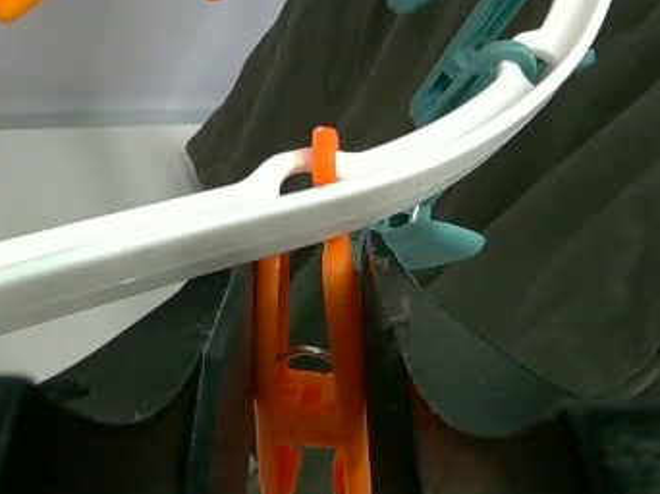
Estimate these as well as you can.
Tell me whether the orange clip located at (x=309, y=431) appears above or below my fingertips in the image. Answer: In the image, the orange clip located at (x=309, y=431) is below the fingertips.
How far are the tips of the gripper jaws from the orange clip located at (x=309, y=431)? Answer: The orange clip located at (x=309, y=431) is 4.2 centimetres away.
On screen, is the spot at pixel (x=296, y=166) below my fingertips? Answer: No.
